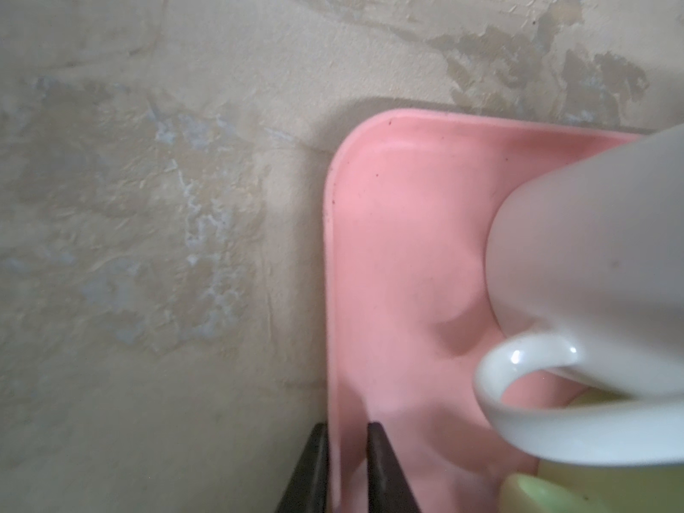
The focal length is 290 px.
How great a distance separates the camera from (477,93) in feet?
0.419

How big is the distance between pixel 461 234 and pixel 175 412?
116 mm

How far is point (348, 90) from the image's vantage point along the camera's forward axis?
11.4cm

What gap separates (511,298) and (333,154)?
83 mm

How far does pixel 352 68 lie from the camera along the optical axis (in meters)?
0.115

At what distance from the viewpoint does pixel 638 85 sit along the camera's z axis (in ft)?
0.498

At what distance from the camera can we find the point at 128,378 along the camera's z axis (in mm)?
91

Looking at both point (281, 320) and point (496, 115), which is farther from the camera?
point (496, 115)

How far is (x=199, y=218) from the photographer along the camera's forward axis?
0.324 feet

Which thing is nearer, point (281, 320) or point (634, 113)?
point (281, 320)

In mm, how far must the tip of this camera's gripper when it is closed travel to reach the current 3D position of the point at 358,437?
11

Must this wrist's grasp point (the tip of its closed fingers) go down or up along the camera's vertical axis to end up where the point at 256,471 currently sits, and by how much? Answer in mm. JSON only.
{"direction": "down", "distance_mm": 17}

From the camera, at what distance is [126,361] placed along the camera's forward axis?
0.091 m

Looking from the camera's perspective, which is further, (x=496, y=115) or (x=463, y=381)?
(x=496, y=115)

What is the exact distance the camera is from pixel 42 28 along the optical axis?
93 mm

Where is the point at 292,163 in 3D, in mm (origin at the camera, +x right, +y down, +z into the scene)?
(-18, -33, 107)

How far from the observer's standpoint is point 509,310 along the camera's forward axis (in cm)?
10.5

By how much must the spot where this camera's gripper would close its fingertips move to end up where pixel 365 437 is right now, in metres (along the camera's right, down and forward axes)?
(0.007, 0.010, 0.004)

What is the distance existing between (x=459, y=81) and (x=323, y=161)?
0.074 metres

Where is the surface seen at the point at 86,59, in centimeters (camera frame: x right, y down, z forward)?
(-8.5, -6.1, 9.5)

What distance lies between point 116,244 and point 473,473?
14.4 centimetres

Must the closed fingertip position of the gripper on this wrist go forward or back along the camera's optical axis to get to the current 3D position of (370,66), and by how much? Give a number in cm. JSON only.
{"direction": "forward", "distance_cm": 2.2}

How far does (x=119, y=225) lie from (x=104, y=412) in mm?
53

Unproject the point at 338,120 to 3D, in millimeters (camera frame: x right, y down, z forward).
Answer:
(-1, -51, 112)

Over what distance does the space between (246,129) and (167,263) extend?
0.051 metres
